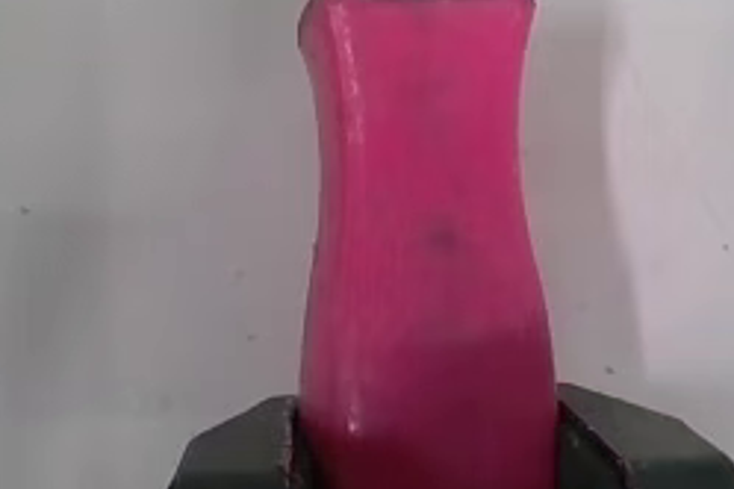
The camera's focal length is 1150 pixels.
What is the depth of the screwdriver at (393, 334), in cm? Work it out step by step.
Real size ~ 1.9 cm
Endpoints: (305, 338), (546, 329)
Apparent size = sqrt((546 - 305)**2 + (338 - 329)**2) = 241 px
Depth = focal length * real size / apparent size = 1150 * 1.9 / 241 = 9.1 cm
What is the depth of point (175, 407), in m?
0.105
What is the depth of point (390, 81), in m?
0.086
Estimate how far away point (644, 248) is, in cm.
10.6
